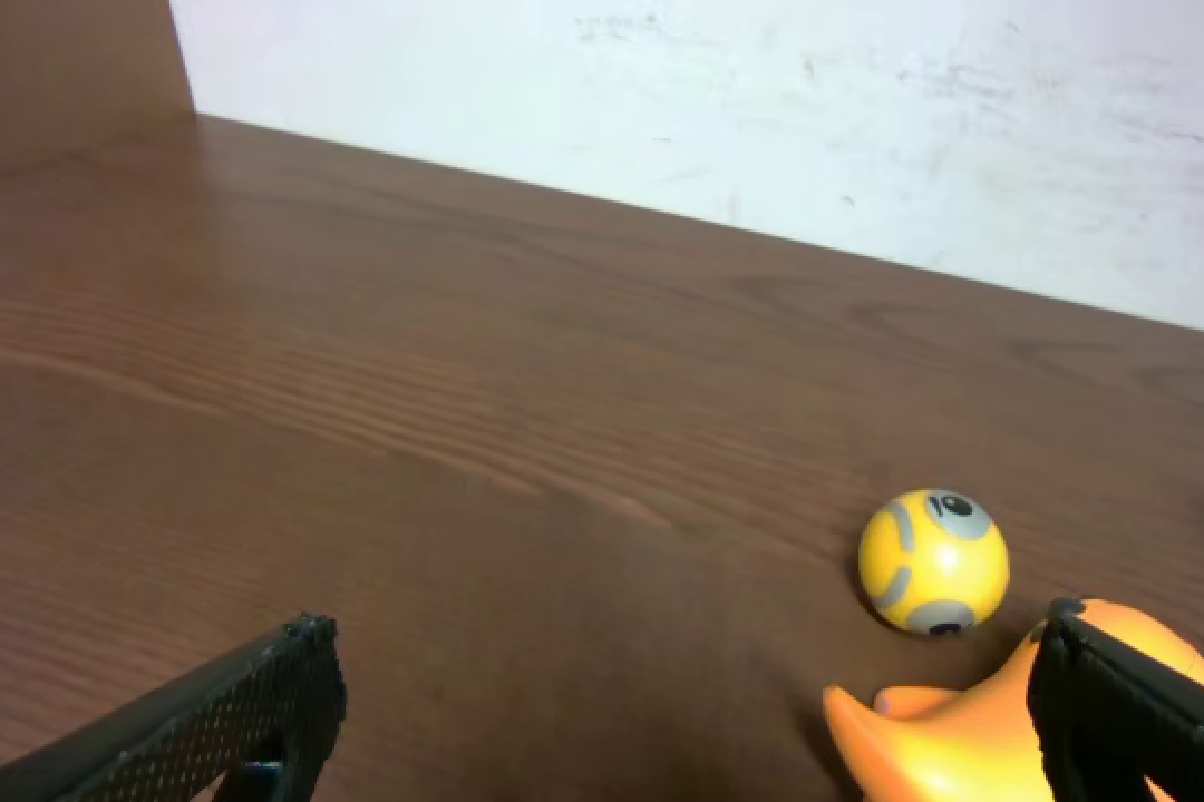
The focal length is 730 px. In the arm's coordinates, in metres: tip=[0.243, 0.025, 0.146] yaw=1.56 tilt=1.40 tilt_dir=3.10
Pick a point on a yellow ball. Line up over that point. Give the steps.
Yellow ball: pixel (930, 546)
Where the gripper would land: below the image
Error right in the image ~ 0.115 m
Error up in the image ~ 0.131 m
Image right, in the arm's axes = (cos(yaw), sin(yaw)) = (cos(1.56), sin(1.56)) = (0.011, 1.000)
Image up, in the arm's axes = (-sin(yaw), cos(yaw)) = (-1.000, 0.011)
Move = error right * image right + error up * image up = 0.115 * (0.011, 1.000) + 0.131 * (-1.000, 0.011) = (-0.130, 0.116) m
Goal = tip + move = (0.243, 0.025) + (-0.130, 0.116) = (0.113, 0.141) m
Distance to move = sqrt((-0.130)**2 + 0.116**2) = 0.174 m
Already lined up (within 0.02 m)? 0.174 >= 0.02, so no
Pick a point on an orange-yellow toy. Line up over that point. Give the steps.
Orange-yellow toy: pixel (946, 745)
Where the gripper would land: below the image
Error right in the image ~ 0.093 m
Error up in the image ~ 0.050 m
Image right, in the arm's axes = (cos(yaw), sin(yaw)) = (cos(1.56), sin(1.56)) = (0.011, 1.000)
Image up, in the arm's axes = (-sin(yaw), cos(yaw)) = (-1.000, 0.011)
Move = error right * image right + error up * image up = 0.093 * (0.011, 1.000) + 0.050 * (-1.000, 0.011) = (-0.049, 0.094) m
Goal = tip + move = (0.243, 0.025) + (-0.049, 0.094) = (0.194, 0.119) m
Distance to move = sqrt((-0.049)**2 + 0.094**2) = 0.106 m
Already lined up (within 0.02 m)? 0.106 >= 0.02, so no
